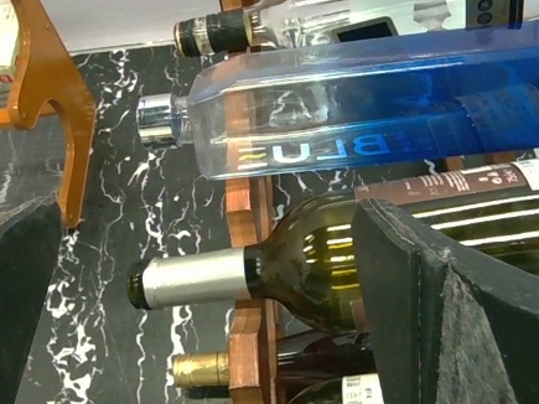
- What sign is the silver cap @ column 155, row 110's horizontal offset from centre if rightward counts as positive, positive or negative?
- negative
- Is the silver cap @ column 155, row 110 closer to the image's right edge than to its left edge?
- no
